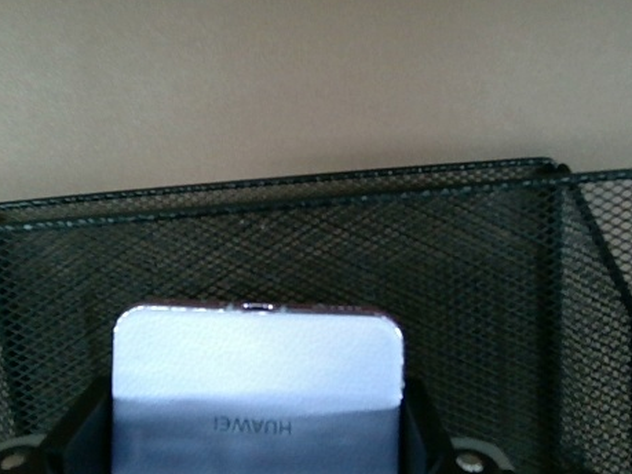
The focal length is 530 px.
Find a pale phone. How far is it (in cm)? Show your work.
Location: (256, 408)
Opposite edges: (113, 417), (398, 417)
Size in pixels = 398 - 113 = 285 px
Physical size ≈ 7.2 cm
Distance = focal length · physical size / size in pixels = 530 · 7.2 / 285 = 13.4 cm
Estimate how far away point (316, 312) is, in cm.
13.7
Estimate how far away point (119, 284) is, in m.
0.22
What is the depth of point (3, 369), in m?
0.22
